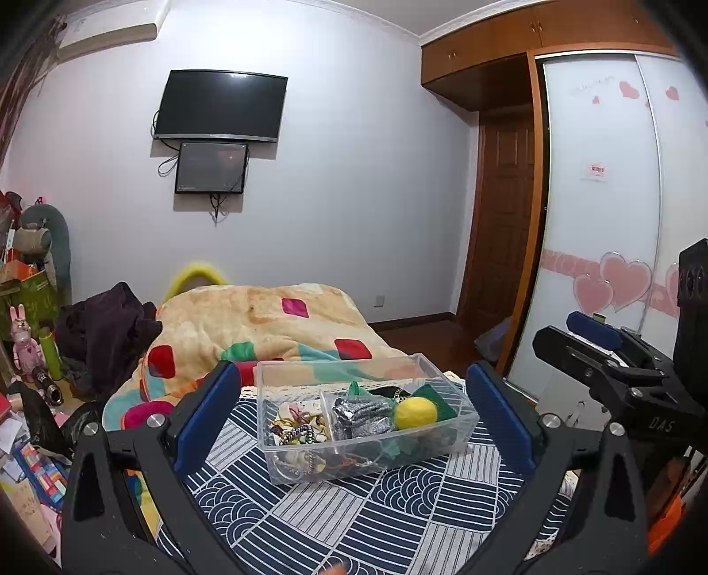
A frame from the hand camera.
Check whether the camera can see a yellow ball. (Y/N) -> Y
